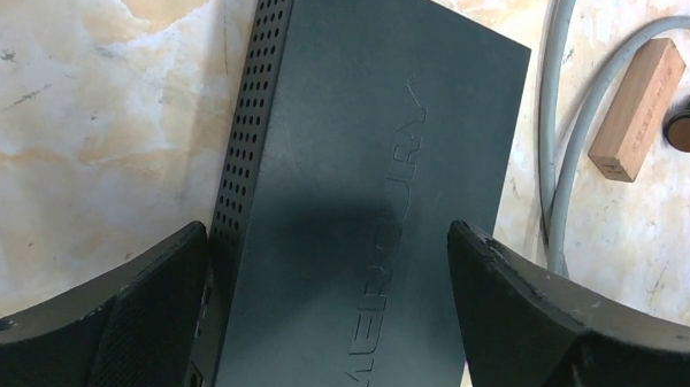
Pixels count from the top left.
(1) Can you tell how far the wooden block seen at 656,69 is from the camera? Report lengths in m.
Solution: That's 0.25 m.
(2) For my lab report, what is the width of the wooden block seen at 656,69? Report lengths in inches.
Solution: That'd be about 1 in.
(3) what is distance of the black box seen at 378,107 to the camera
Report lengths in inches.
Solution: It's about 6 in away.
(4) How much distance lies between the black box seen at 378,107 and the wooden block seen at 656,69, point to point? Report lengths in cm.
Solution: Around 19 cm, point to point.
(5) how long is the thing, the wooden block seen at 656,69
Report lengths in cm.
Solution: I'd put the wooden block seen at 656,69 at 8 cm.
